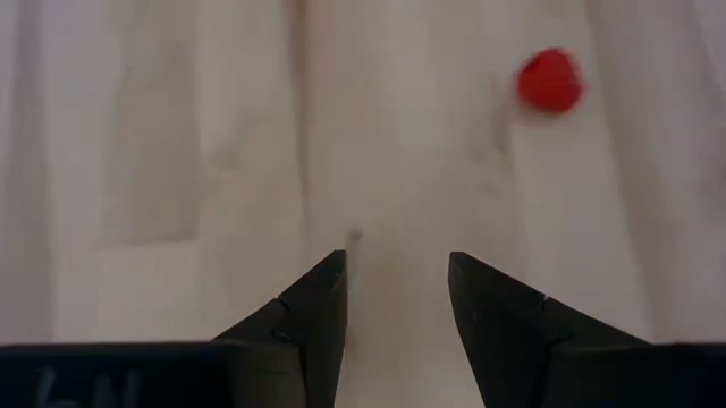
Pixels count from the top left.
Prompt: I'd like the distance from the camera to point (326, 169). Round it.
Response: 16 cm

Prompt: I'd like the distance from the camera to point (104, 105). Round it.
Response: 18 cm

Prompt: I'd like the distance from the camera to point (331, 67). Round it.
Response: 17 cm

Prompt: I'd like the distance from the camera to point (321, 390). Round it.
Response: 7 cm

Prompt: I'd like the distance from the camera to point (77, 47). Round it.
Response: 18 cm

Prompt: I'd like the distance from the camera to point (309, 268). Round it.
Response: 15 cm

